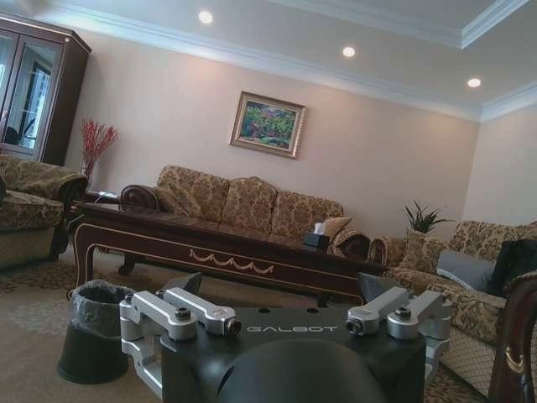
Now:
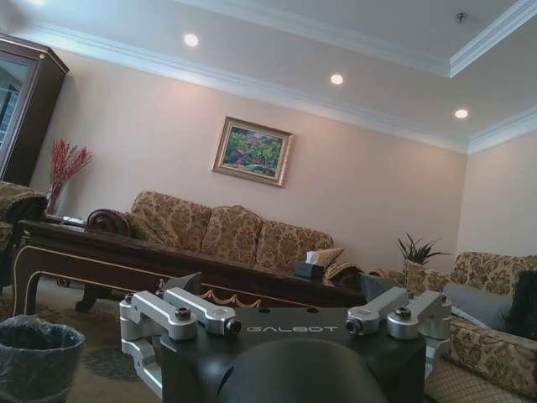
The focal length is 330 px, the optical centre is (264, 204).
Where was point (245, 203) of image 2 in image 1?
[261, 174]
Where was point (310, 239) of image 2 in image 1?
[322, 208]
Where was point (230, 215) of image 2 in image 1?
[247, 186]
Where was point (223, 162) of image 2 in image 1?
[239, 136]
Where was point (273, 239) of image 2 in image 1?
[287, 208]
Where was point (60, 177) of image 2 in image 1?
[92, 154]
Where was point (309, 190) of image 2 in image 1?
[321, 161]
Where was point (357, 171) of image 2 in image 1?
[369, 142]
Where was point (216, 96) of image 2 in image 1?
[231, 71]
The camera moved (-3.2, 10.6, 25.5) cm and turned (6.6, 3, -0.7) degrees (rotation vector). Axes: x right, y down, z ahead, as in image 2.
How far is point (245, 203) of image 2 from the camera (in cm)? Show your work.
Match in image 1: (261, 174)
Lens distortion: small
Without the rotation = (261, 174) rotated by (-6.6, -3, 0.7) degrees = (244, 212)
Disparity in y = 212 - 203 = 9 px, too small to triangulate
Depth by eye ~ 366.5 cm
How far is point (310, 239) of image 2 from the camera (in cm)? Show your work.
Match in image 1: (322, 208)
Lens distortion: small
Without the rotation = (322, 208) rotated by (-6.6, -3, 0.7) degrees = (304, 247)
Disparity in y = 247 - 239 = 8 px, too small to triangulate
Depth by eye ~ 337.0 cm
